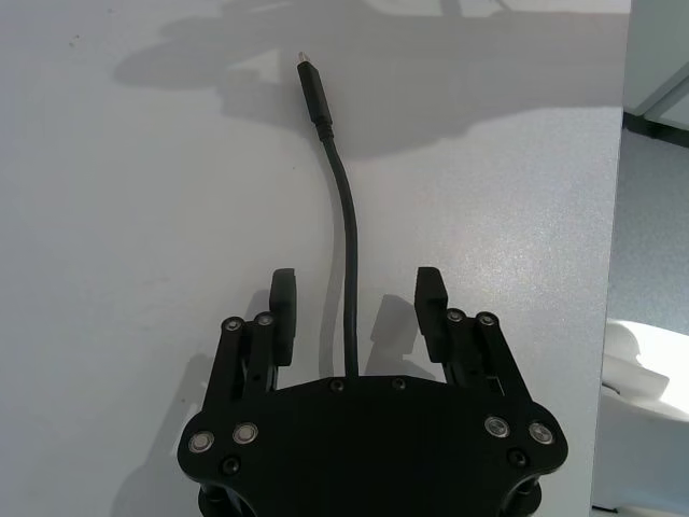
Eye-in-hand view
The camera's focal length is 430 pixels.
**Question:** From where this photo was taken, how far away is the spot at column 178, row 297? Tell me briefly.
**Answer:** 18.9cm, roughly.

**Question:** Guess how far the spot at column 257, row 198 is from the lens. Tell me briefly.
**Answer:** Looks like 20.3cm.

**Question:** How far away from the viewer does the spot at column 148, row 402 sit? Tell me briefly.
**Answer:** 17.6cm, roughly.

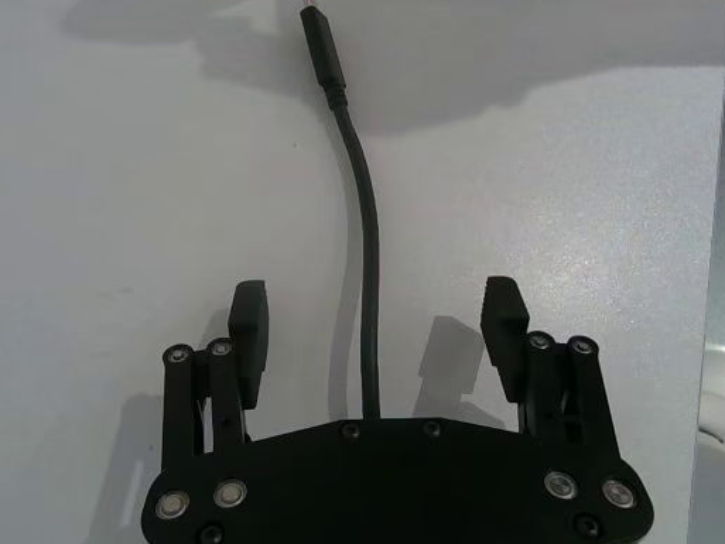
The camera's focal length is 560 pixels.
**Question:** From where this photo was taken, how far away is the spot at column 161, row 493? Tell me briefly.
**Answer:** 10.5cm, roughly.

**Question:** Guess how far the spot at column 513, row 370 is from the lens. Tell me briefly.
**Answer:** Looks like 15.3cm.

**Question:** How far away from the viewer does the spot at column 474, row 444 sit? Tell me briefly.
**Answer:** 11.2cm, roughly.

